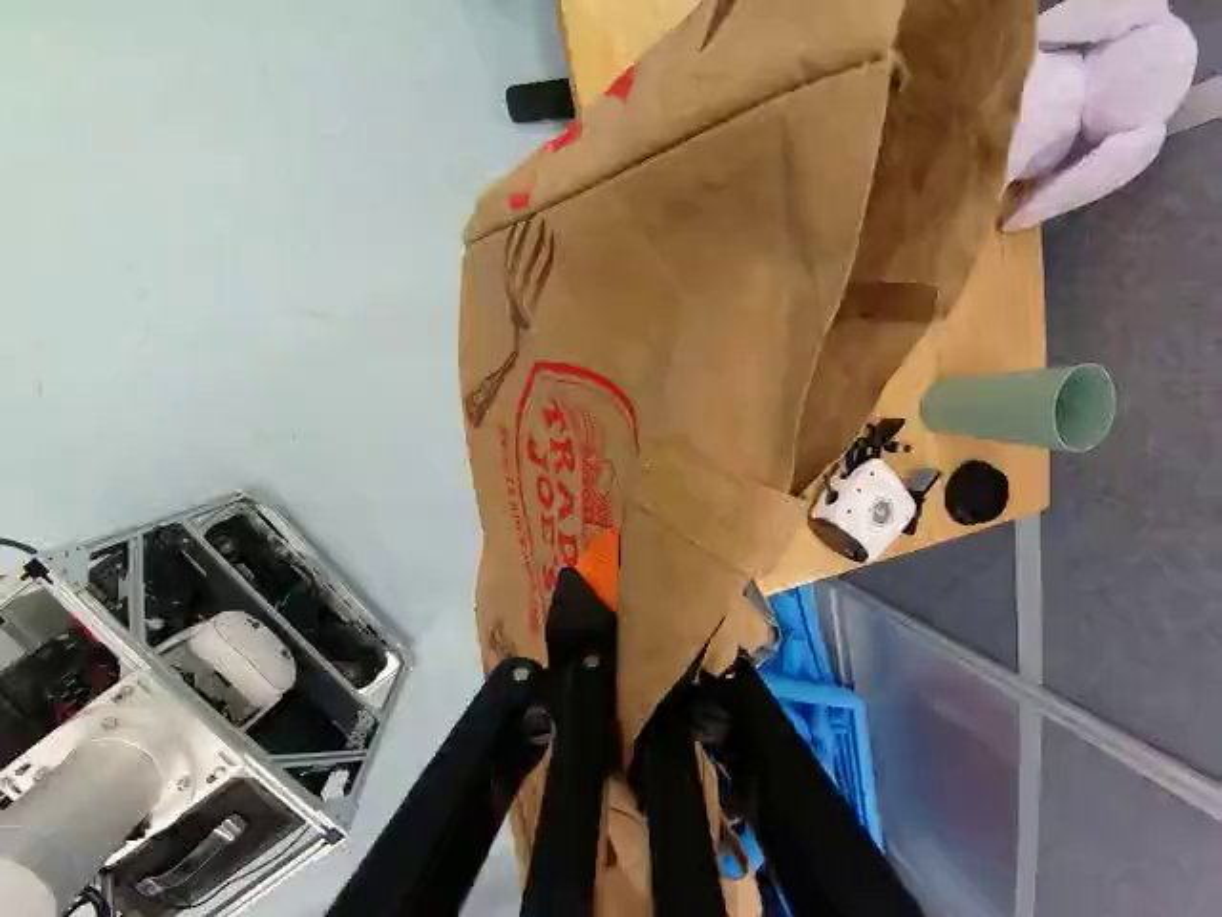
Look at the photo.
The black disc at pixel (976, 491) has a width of 8.8 centimeters.
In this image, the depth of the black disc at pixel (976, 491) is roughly 62.8 centimeters.
